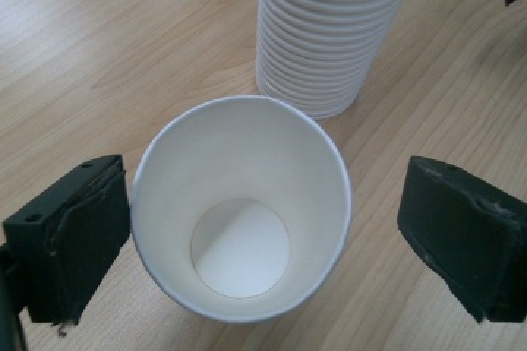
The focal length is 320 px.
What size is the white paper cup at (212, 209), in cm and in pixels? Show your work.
Physical size ≈ 6.5 cm
Edge pixels: (132, 209), (350, 209)
Apparent size = 350 − 132 = 218 px
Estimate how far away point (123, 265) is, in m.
0.17
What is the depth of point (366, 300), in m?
0.16
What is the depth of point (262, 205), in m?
0.18
